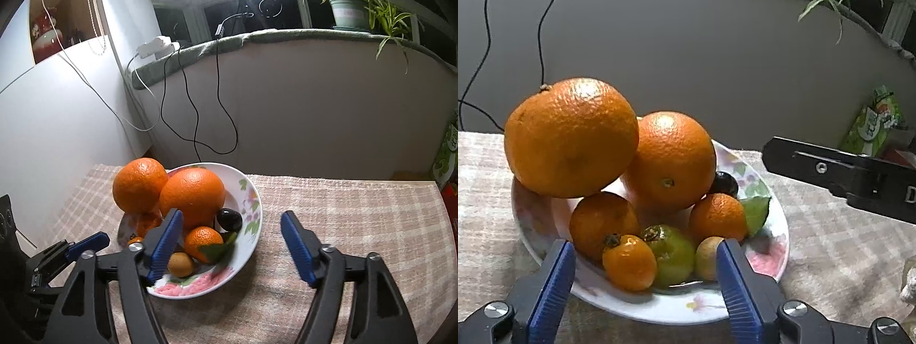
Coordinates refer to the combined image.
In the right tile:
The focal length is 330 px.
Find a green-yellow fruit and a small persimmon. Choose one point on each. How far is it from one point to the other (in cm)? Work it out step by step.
Green-yellow fruit: at (670, 251), depth ≈ 16.7 cm
Small persimmon: at (628, 262), depth ≈ 14.9 cm
Difference in the image plane ≈ 2.1 cm
Depth difference = 16.7 - 14.9 = 1.8 cm
Straight-line distance = √(difference in the image plane² + depth difference²) = √(2.1² + 1.8²) = 2.8 cm
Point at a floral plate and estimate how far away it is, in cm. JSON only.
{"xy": [764, 261], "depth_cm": 18.4}
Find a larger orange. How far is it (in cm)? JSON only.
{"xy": [571, 135], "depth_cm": 14.9}
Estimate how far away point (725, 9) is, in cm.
52.5
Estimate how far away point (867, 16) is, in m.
1.458
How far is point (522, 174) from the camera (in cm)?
15.7
